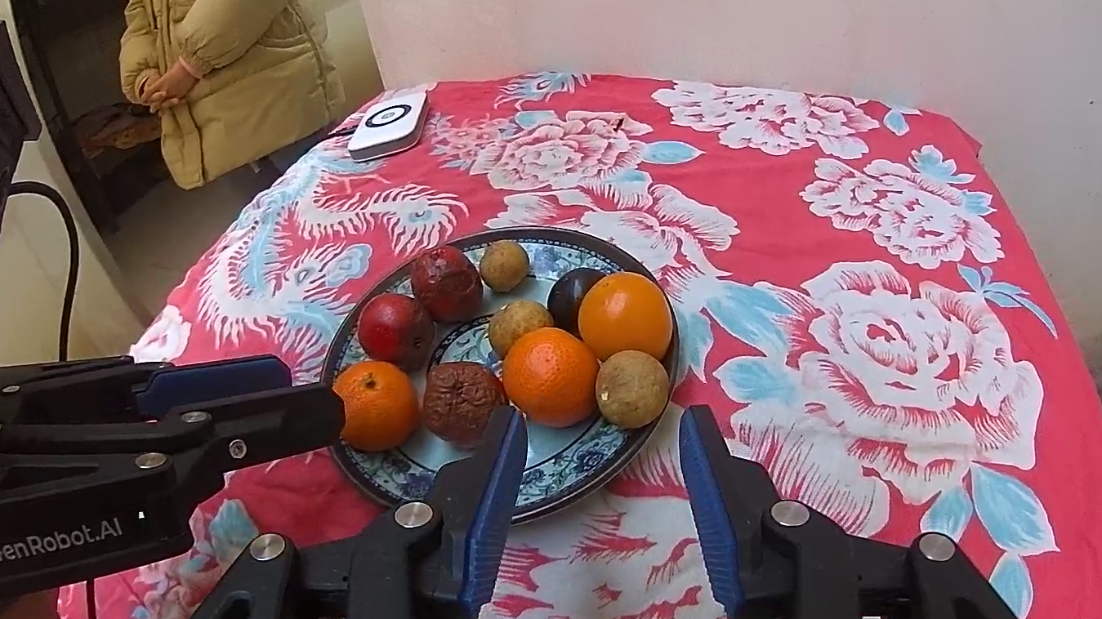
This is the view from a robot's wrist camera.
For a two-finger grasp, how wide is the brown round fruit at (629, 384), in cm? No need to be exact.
2 cm
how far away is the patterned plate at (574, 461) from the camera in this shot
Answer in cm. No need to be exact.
16 cm
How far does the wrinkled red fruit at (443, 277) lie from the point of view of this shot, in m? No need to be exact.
0.20 m
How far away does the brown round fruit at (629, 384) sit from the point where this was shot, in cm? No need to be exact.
15 cm
